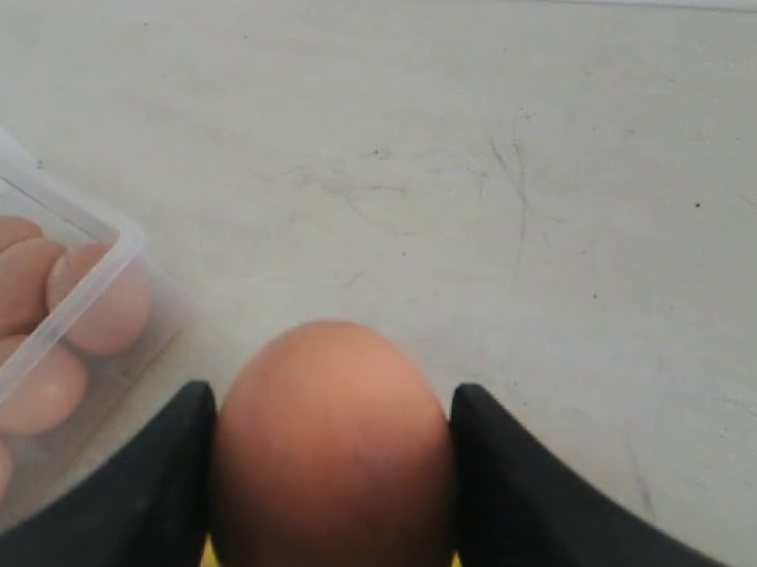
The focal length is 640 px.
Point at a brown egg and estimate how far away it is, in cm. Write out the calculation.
Pixel: (334, 469)
Endpoints: (213, 458), (453, 458)
Span in pixels = 453 - 213 = 240 px
True span ≈ 3.9 cm
Depth = focal length × true span / span in pixels = 640 × 3.9 / 240 = 10.4 cm
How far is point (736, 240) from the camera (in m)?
0.225
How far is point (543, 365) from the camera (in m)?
0.225
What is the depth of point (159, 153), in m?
0.397
